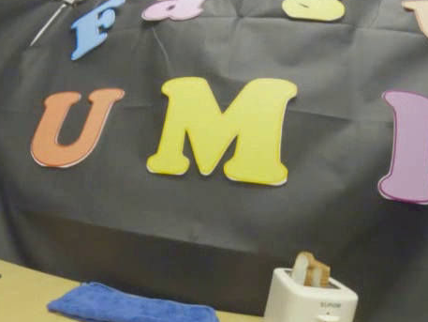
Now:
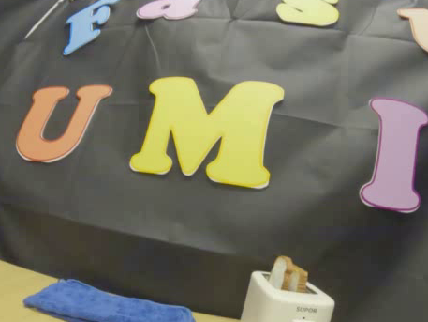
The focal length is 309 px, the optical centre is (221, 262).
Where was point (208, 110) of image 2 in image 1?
[222, 109]
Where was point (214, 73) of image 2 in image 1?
[225, 72]
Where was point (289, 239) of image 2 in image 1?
[310, 235]
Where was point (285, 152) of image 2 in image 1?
[301, 148]
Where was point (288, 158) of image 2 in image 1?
[305, 153]
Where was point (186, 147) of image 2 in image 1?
[203, 147]
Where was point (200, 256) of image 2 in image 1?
[222, 255]
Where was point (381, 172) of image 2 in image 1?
[398, 164]
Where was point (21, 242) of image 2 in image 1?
[41, 248]
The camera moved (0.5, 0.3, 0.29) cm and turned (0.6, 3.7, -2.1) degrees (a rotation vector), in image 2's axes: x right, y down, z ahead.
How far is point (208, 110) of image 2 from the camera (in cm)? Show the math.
Match in image 1: (222, 109)
Lens distortion: too large to triangulate
Estimated depth ~ 65.9 cm
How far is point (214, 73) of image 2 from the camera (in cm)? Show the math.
Match in image 1: (225, 72)
Lens distortion: too large to triangulate
Estimated depth ~ 63.7 cm
